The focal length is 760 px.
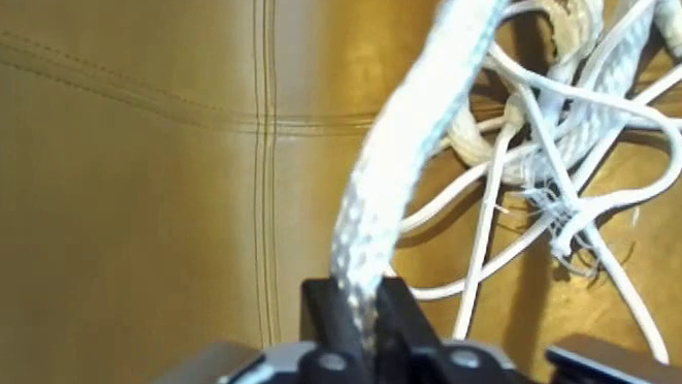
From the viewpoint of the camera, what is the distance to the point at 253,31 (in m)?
0.477

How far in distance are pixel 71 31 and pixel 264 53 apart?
0.522 ft

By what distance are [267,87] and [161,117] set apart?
98 millimetres

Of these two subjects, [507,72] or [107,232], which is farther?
[507,72]

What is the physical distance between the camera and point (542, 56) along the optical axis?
469 mm

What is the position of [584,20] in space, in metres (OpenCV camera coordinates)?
(0.133, -0.095, 0.458)

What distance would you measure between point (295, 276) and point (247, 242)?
3.9cm

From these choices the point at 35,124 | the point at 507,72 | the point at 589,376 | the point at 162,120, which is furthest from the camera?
the point at 507,72

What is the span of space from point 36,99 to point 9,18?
0.035m

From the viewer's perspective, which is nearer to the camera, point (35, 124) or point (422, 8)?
point (35, 124)

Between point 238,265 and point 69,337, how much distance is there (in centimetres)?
14.4

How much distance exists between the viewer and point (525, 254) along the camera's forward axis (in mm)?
453

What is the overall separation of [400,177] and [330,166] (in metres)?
0.307

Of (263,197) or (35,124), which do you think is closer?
(35,124)

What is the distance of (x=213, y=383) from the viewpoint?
0.118 meters

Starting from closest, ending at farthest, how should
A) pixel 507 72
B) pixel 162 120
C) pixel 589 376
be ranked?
pixel 589 376, pixel 162 120, pixel 507 72

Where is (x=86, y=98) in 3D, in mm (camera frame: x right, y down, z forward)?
(-119, -44, 345)

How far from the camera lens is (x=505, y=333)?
1.472ft

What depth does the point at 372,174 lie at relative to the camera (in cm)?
17.5

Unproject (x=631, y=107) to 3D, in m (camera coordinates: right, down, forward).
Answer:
(0.154, -0.044, 0.440)

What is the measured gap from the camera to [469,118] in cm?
46.6

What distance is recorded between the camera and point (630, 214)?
1.453ft

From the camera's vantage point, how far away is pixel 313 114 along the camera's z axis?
48.6 centimetres
